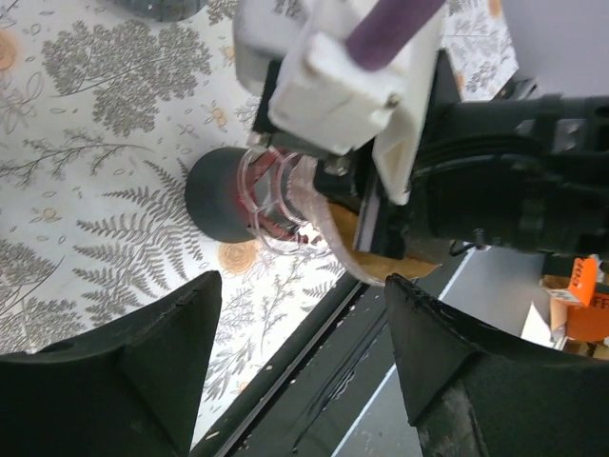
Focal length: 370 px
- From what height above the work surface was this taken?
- About 13.2 inches.
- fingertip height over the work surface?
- About 8.5 inches.
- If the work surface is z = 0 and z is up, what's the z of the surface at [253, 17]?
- About 10.6 inches.
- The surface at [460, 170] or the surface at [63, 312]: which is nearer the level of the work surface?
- The surface at [63, 312].
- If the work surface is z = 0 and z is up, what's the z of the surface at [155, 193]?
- About 0.0 inches.
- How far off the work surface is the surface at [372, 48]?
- About 11.6 inches.
